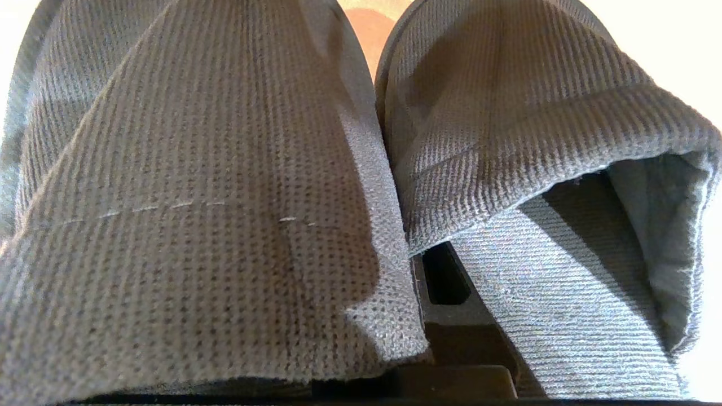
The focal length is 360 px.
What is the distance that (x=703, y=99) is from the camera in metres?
0.378

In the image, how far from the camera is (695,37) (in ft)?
1.166

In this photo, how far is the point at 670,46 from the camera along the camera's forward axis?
0.353 meters

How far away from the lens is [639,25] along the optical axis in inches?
13.44

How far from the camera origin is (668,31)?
1.142 feet

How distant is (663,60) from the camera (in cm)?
35.7
